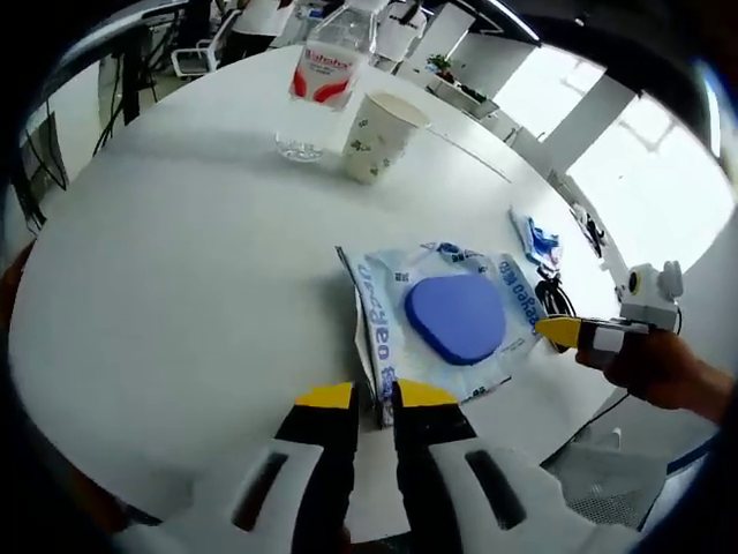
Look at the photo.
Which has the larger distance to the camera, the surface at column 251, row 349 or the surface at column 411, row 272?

The surface at column 411, row 272.

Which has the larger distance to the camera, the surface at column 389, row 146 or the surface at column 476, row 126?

The surface at column 476, row 126.

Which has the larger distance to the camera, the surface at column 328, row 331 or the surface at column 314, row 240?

The surface at column 314, row 240.

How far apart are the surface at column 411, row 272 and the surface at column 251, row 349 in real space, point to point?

~5 in.

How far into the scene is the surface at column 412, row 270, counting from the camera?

~7 in.

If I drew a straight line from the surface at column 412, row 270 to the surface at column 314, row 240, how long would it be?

~3 in.

